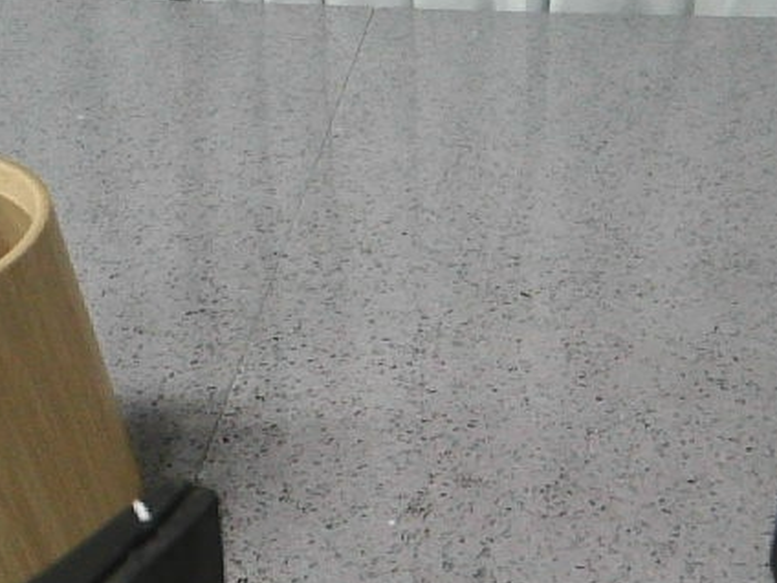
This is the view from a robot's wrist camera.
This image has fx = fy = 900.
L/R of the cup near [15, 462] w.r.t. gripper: Left
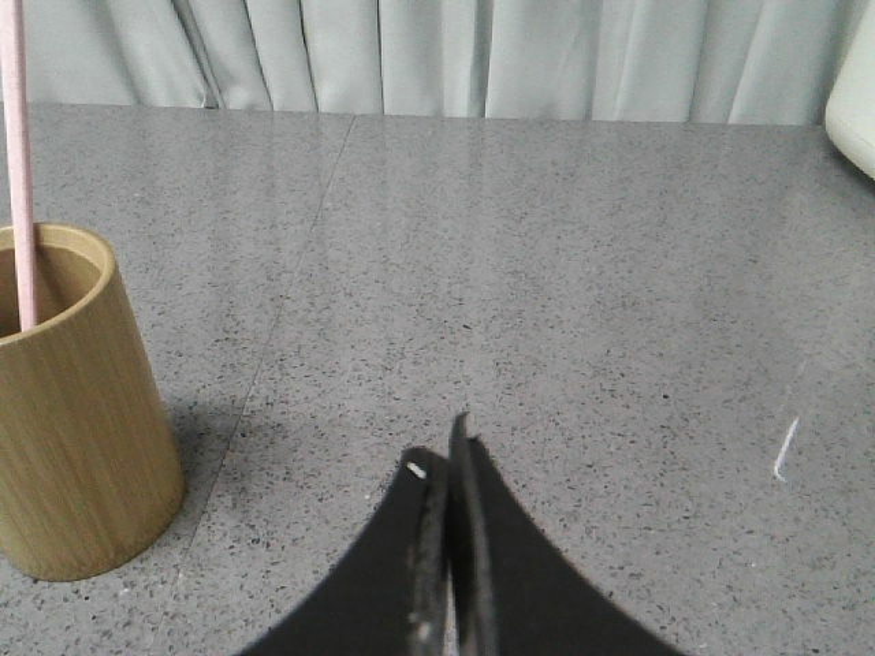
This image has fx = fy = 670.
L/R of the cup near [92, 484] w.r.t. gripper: Left
